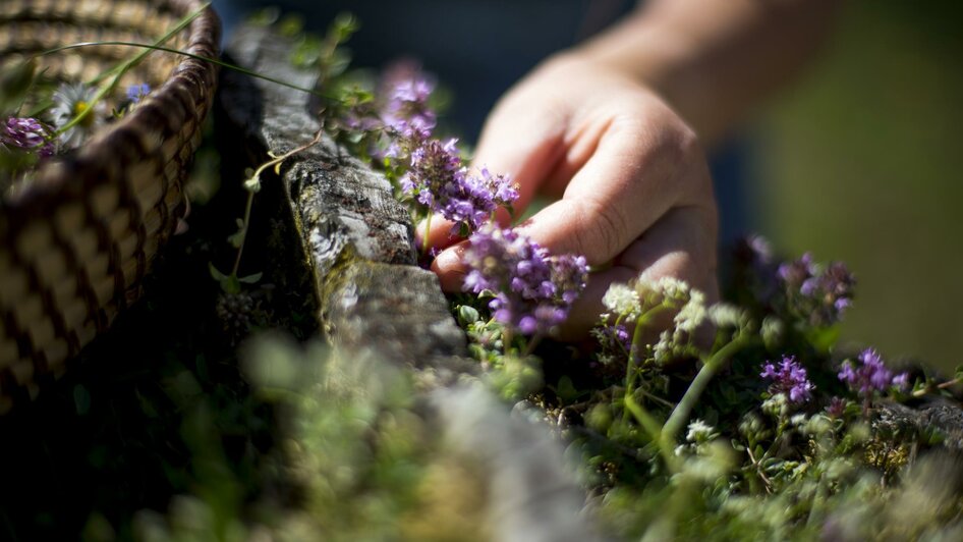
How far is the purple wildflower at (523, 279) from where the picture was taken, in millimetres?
405
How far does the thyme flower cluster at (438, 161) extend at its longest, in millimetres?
56
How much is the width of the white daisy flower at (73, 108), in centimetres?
2.3
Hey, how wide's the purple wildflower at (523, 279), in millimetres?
37
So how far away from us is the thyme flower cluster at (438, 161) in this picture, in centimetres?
43.3
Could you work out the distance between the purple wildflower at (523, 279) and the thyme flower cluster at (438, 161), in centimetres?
5.5
